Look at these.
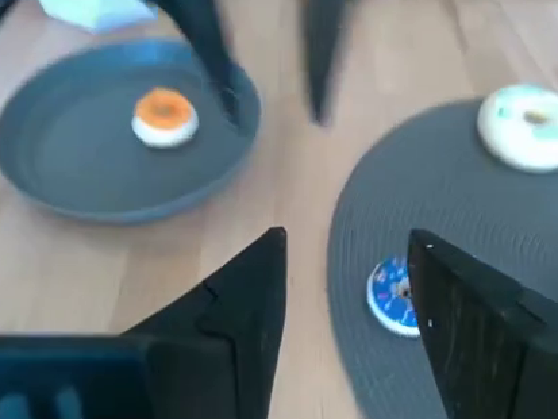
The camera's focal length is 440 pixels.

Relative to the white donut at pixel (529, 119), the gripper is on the left.
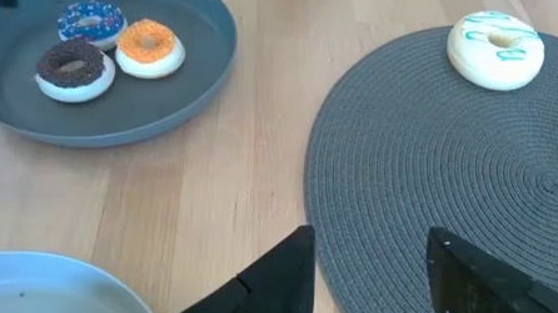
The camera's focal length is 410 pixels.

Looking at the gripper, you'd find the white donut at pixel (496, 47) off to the right in this shot.
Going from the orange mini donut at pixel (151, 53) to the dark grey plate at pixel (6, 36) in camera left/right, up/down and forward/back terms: 4.7in to the left, 0.7in up and 0.3in forward.
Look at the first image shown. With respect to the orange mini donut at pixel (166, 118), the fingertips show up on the right side of the frame.
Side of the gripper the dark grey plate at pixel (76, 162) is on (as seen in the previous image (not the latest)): left
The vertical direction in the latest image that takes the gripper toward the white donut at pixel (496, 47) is up.
